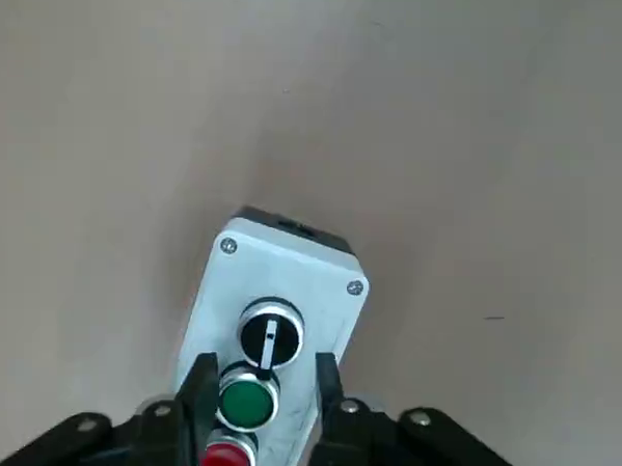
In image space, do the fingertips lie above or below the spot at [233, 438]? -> In the picture, the fingertips are above the spot at [233, 438].
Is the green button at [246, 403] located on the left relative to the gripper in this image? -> Yes
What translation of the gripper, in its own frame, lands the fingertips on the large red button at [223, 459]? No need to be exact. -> The gripper should go 2 centimetres left, 5 centimetres down and 1 centimetre forward.
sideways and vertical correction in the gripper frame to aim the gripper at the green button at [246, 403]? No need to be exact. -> To center the green button at [246, 403] on the tool axis, the gripper moves 1 centimetre left and 2 centimetres down.
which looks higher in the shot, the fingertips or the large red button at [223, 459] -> In the shot, the fingertips appear higher than the large red button at [223, 459].
